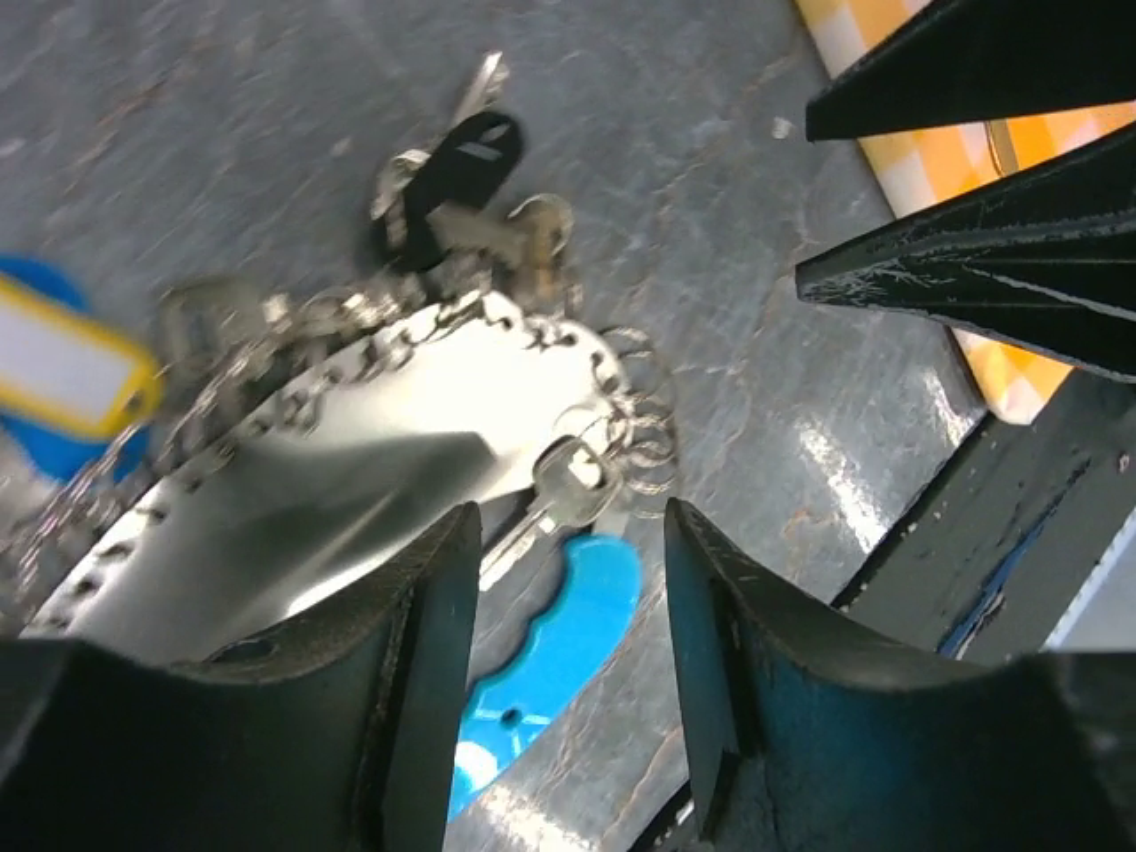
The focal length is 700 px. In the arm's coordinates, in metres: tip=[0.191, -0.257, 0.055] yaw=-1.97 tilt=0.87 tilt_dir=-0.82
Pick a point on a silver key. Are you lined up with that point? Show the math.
Silver key: pixel (577, 480)
Going straight down, the gripper lands at: (499, 481)
Offset right in the image: about 0.024 m
Offset up in the image: about -0.002 m
Image right, in the arm's axes = (cos(yaw), sin(yaw)) = (cos(-1.97), sin(-1.97)) = (-0.389, -0.921)
Image up, in the arm's axes = (-sin(yaw), cos(yaw)) = (0.921, -0.389)
Move = offset right * image right + offset up * image up = 0.024 * (-0.389, -0.921) + (-0.002) * (0.921, -0.389) = (-0.011, -0.021) m
Goal = tip + move = (0.191, -0.257) + (-0.011, -0.021) = (0.180, -0.278) m
Length of the move = sqrt((-0.011)^2 + (-0.021)^2) = 0.024 m
Lined up (within 0.02 m)? 0.024 >= 0.02, so no
